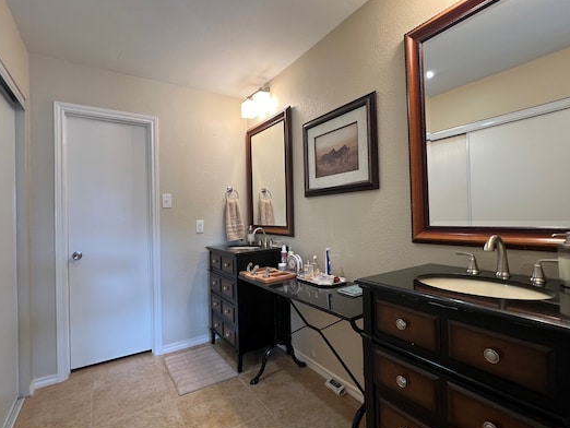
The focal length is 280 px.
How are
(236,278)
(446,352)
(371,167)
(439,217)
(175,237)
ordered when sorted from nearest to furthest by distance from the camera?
1. (446,352)
2. (439,217)
3. (371,167)
4. (236,278)
5. (175,237)

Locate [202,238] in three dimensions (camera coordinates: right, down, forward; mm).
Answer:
(-816, 240, 2734)

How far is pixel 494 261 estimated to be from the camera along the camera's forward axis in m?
1.25

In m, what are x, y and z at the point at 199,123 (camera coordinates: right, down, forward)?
(-0.84, -0.87, 2.72)

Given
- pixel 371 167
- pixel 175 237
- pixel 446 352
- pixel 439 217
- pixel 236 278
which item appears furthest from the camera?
pixel 175 237

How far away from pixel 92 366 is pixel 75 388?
0.30 meters

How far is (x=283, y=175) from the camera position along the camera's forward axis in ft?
8.02

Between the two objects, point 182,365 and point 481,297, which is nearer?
point 481,297

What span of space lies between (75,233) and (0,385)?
1.08 meters

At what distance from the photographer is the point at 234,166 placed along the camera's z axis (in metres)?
2.91

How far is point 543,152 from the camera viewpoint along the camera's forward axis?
3.70ft

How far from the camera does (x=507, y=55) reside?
1.21 metres

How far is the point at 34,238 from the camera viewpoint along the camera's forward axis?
6.56 feet

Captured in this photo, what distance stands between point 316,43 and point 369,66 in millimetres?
596

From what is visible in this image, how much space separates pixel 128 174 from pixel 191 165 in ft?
1.81

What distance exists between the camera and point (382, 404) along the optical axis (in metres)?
1.13

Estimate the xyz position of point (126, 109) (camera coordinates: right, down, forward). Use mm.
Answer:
(-1377, -899, 2388)

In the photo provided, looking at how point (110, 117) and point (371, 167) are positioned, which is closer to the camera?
point (371, 167)

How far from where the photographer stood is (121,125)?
8.01ft

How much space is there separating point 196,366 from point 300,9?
8.81 ft

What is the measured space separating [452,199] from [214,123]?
7.31 ft

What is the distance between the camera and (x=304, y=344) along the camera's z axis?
7.61 feet
